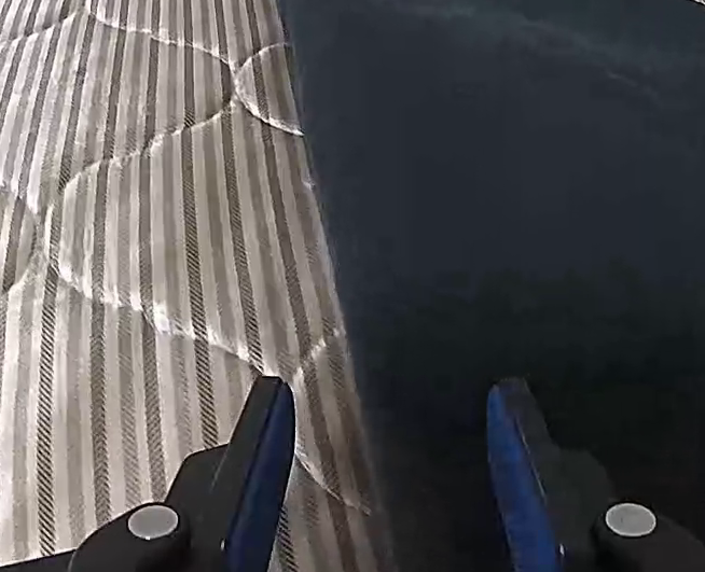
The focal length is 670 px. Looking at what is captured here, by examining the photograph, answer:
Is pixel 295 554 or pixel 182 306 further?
pixel 182 306

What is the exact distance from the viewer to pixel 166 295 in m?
0.205

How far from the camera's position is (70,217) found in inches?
8.51

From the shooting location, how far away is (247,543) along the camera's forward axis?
0.273 feet

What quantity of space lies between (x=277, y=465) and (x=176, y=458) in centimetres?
8.2

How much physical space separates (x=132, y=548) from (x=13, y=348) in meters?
0.132

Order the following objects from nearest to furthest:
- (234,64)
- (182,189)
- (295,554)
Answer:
(295,554) → (182,189) → (234,64)

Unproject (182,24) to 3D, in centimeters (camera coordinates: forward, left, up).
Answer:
(29.8, 8.5, 12.7)

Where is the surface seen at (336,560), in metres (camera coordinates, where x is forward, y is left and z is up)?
(0.165, 0.005, -0.074)

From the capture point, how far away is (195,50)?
0.286 meters

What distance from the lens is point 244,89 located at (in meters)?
0.273

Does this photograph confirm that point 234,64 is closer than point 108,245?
No

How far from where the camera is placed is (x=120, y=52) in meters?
0.275

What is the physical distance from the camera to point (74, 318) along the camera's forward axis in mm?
193

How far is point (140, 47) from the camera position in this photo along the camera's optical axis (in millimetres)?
280

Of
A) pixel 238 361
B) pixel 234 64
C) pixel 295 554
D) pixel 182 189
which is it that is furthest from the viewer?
pixel 234 64

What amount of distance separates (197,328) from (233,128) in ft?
0.314

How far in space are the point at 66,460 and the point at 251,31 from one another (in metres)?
0.222

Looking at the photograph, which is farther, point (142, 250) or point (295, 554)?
point (142, 250)

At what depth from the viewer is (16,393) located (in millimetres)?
174

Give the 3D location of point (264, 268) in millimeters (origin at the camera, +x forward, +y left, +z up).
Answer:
(219, 29, 6)

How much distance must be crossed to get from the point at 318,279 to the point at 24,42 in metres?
0.189
